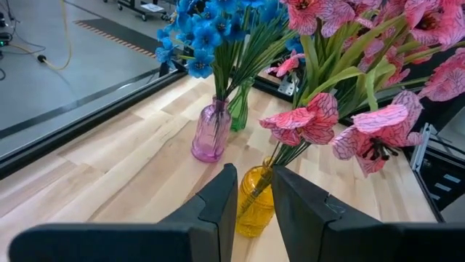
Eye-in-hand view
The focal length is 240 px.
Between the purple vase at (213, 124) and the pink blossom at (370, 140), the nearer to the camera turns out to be the pink blossom.
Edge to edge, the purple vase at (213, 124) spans 0.060 meters.
